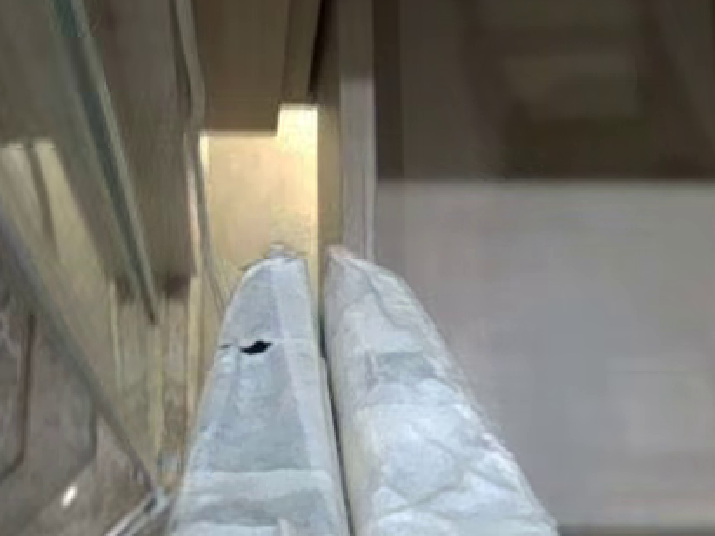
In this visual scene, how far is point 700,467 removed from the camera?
63.9 centimetres

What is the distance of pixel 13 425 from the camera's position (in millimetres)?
807

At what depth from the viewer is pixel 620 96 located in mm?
688

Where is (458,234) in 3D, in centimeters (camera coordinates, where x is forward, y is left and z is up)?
(65.3, -5.4, 1.9)

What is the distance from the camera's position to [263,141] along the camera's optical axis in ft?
2.950

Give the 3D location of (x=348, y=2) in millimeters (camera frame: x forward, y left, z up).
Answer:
(574, 7, 131)

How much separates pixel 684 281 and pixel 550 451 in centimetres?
12.5

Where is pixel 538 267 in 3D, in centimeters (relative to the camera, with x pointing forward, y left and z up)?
(65.3, -9.8, 0.0)

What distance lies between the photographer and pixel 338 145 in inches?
21.75

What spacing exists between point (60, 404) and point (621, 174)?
0.424m

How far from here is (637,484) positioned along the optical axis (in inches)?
24.90

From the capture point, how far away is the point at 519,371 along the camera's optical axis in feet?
2.090

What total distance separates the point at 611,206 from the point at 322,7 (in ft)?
0.659

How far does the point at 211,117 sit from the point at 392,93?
11.0cm

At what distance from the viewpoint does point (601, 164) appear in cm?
67.4

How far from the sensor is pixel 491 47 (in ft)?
2.255
